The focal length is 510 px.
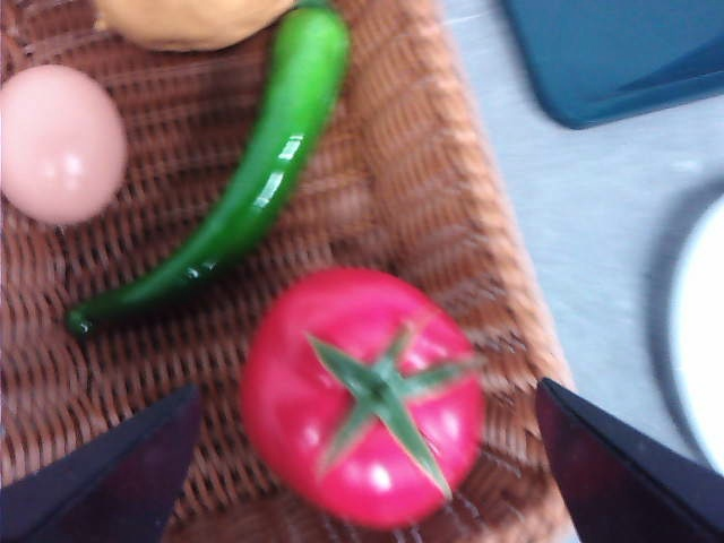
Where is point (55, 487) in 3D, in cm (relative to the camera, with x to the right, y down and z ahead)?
(-4.9, 3.3, 8.0)

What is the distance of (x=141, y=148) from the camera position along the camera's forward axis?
0.220m

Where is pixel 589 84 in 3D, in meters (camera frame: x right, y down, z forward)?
(0.116, -0.099, 0.273)

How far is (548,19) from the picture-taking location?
0.275 m

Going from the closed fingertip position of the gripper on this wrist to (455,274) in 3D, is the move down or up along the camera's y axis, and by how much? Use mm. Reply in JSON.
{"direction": "up", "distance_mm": 29}

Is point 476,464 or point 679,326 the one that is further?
point 679,326

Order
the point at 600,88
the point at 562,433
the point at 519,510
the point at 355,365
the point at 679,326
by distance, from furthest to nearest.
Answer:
the point at 600,88, the point at 679,326, the point at 519,510, the point at 355,365, the point at 562,433

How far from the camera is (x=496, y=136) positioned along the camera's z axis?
0.264 meters

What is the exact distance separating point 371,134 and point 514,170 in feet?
0.266

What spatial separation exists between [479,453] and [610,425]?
0.353 ft

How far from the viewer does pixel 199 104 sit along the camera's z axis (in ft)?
0.746

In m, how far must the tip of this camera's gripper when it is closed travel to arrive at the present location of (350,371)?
0.023

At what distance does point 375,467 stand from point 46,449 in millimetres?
116

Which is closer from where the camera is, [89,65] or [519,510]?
[519,510]

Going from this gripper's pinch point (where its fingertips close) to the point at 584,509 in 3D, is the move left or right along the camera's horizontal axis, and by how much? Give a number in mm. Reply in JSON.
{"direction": "right", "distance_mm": 41}

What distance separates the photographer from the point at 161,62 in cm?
22.6

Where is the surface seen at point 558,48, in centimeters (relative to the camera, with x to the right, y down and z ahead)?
(9.9, -11.9, 27.3)

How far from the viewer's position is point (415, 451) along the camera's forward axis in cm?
14.8

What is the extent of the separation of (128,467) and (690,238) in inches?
10.57

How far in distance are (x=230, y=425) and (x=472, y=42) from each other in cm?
22.2

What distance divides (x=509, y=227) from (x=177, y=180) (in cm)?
13.9

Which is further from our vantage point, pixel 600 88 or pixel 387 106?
pixel 600 88

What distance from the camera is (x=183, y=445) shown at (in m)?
0.113

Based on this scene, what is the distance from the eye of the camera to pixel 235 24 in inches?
7.89

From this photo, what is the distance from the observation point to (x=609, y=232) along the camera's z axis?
0.871 ft

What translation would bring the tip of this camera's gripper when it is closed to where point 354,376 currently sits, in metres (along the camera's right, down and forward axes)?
(-0.006, 0.000, 0.023)

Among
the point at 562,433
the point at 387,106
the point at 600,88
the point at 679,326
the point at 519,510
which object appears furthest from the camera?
the point at 600,88
